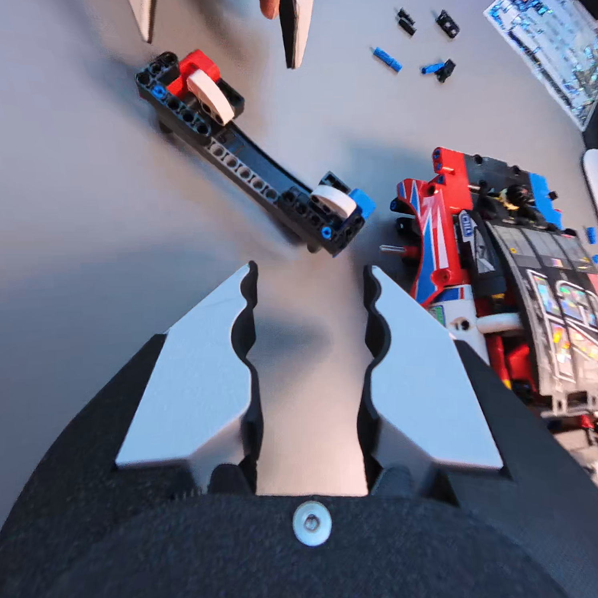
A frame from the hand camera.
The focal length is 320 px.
How far off is the spot at (302, 363) from whoever took this picture (centimetres)? Return JSON.
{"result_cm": 16.9}
How far off is the spot at (4, 79) from whoever took this picture (centimetres)? Return JSON.
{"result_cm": 15.2}
How far off is the spot at (343, 412) from whoever took this picture (centimetres)? Return JSON.
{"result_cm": 17.0}
How far off is the spot at (554, 226) from whoever took this picture (centimetres)? Return JSON.
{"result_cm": 17.9}
How far off is the spot at (72, 76) from whoever took this picture (centimetres)? Return JSON.
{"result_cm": 16.3}
How far off is the spot at (474, 160) from whoever took this picture (centimetres)? Return JSON.
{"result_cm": 18.2}
